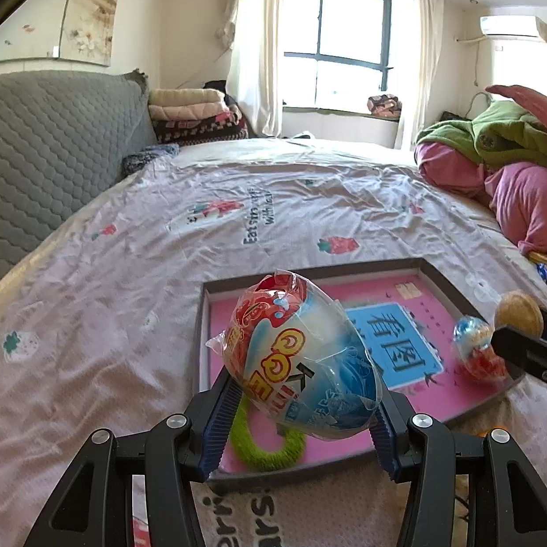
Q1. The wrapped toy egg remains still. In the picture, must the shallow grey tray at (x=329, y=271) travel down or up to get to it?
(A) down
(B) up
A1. A

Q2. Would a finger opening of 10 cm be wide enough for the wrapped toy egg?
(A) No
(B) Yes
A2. B

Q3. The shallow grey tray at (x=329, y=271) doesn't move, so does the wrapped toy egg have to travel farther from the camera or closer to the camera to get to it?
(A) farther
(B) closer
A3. A

